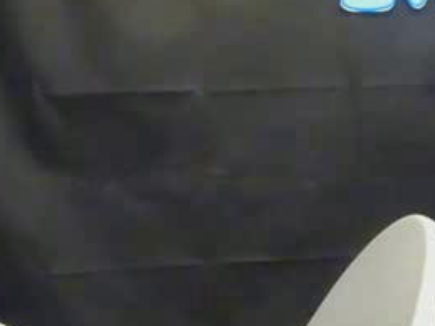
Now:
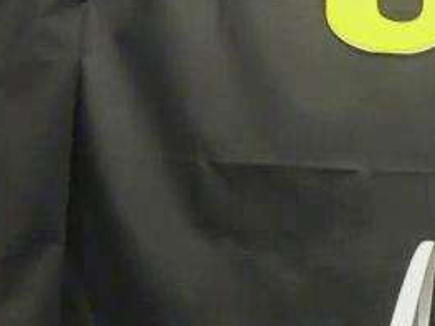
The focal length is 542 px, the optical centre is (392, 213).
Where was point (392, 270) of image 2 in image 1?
[232, 190]
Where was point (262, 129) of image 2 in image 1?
[93, 61]
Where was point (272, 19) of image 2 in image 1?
out of view
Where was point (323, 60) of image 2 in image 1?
out of view
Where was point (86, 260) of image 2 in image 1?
out of view
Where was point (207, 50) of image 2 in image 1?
out of view
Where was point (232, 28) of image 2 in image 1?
out of view
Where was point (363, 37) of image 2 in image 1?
out of view
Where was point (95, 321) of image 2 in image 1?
out of view
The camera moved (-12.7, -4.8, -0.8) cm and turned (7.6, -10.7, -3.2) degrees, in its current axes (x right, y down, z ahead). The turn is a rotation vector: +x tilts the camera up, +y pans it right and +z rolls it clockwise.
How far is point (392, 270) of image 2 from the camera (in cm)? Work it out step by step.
Same point in image 1: (232, 190)
Lens distortion: too large to triangulate
Estimated depth ≈ 109.2 cm
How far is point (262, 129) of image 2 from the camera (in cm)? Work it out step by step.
Same point in image 1: (93, 61)
Lens distortion: too large to triangulate
Estimated depth ≈ 106.5 cm
